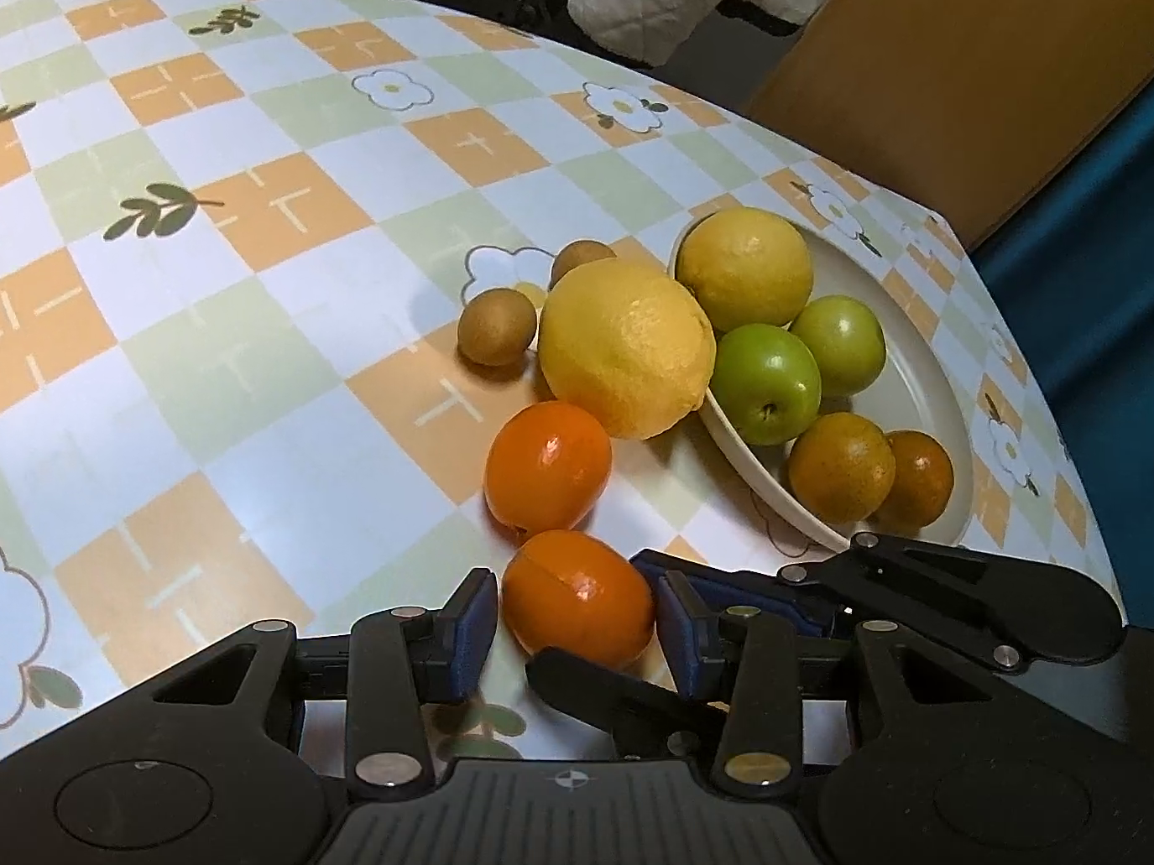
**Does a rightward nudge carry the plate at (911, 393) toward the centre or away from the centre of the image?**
away from the centre

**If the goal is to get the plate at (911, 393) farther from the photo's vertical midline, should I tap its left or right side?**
left

